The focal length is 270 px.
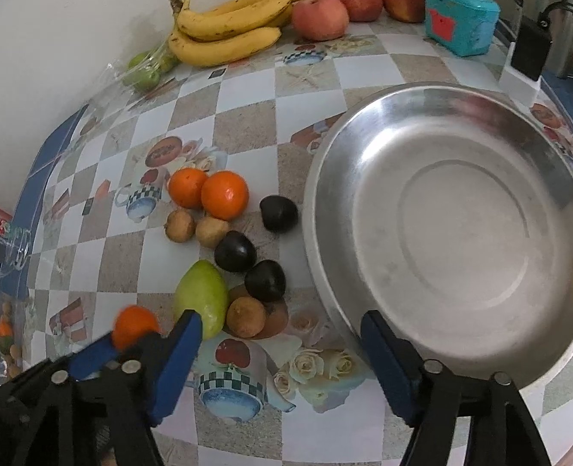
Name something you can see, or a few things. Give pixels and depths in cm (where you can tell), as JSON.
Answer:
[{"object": "empty steel plate", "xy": [452, 225], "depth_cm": 15.7}, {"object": "green mango", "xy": [200, 297], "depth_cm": 15.0}, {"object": "teal box", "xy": [459, 21]}, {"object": "black-and-white charger", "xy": [528, 62]}, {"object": "glass mug", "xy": [8, 246]}]

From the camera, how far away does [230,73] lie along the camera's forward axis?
0.911 feet

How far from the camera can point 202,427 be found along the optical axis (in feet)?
0.477

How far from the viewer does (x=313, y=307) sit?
0.535 feet

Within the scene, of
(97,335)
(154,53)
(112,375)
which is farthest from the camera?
(154,53)

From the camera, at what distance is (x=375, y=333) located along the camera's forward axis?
0.301 ft

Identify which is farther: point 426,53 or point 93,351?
point 426,53

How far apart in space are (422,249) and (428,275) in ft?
0.058

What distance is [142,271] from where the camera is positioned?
0.208 meters

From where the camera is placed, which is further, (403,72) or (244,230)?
(403,72)

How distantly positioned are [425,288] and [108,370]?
0.170m

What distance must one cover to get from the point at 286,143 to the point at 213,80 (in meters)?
0.160

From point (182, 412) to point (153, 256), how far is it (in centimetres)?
13.3

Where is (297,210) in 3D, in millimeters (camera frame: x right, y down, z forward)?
(7, -16, 180)

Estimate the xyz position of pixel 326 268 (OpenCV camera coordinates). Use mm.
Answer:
(22, 19, 140)

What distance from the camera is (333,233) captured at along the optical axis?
159 mm

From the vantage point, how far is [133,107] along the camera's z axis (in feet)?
1.062

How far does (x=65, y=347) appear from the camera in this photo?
203 mm
